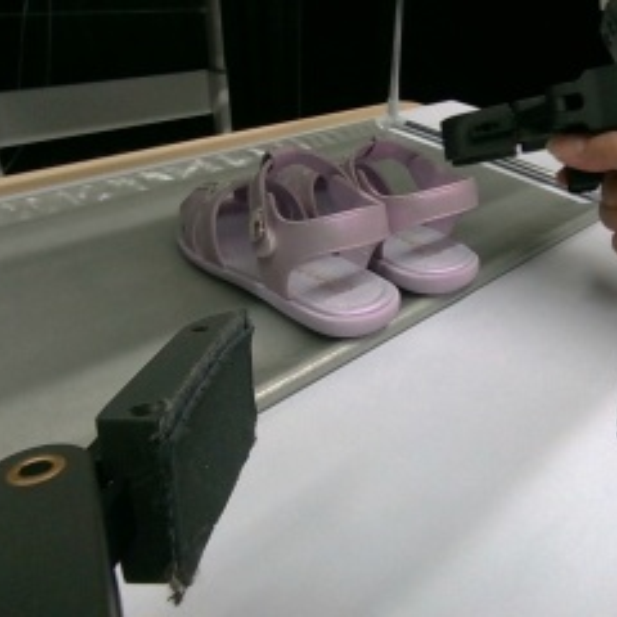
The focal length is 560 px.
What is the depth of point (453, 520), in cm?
20.9
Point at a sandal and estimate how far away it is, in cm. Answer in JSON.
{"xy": [284, 232], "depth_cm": 25.9}
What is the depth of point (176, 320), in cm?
29.2
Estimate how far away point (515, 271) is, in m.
0.362
